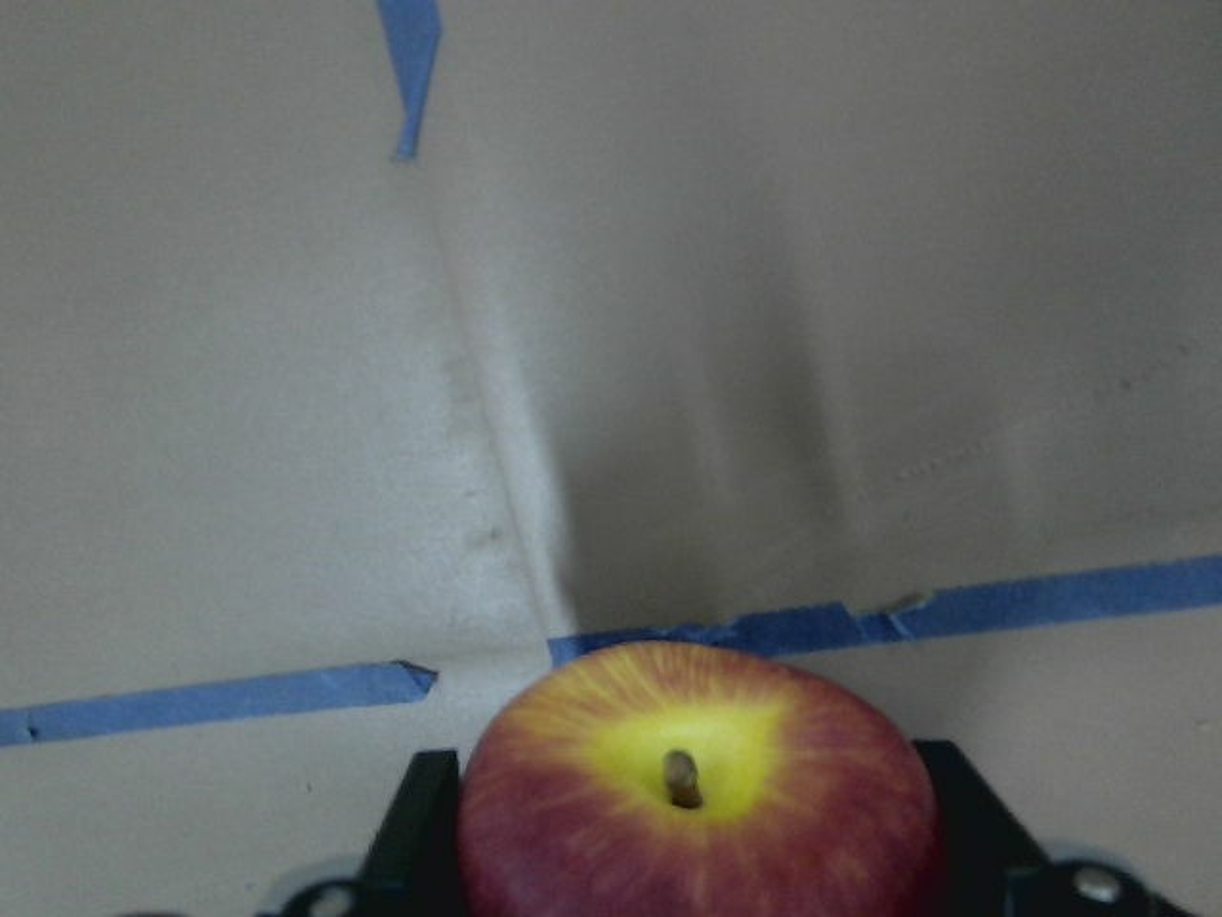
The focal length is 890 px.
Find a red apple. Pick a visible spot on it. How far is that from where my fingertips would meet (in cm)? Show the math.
Where the fingertips would meet: at (680, 781), depth ~ 16.0 cm
Red apple: at (808, 816), depth ~ 11.7 cm
Forward = object depth - fingertip depth = 11.7 - 16.0 = -4.3 cm
Right of the fingertips ~ 1.4 cm
Down from the fingertips ~ -1.1 cm
Total distance = sqrt(forward**2 + right**2 + down**2) = sqrt((-4.3)**2 + 1.4**2 + (-1.1)**2) = 4.7 cm
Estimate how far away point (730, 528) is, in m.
0.165
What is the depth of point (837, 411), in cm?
15.5
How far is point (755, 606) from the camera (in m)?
0.169
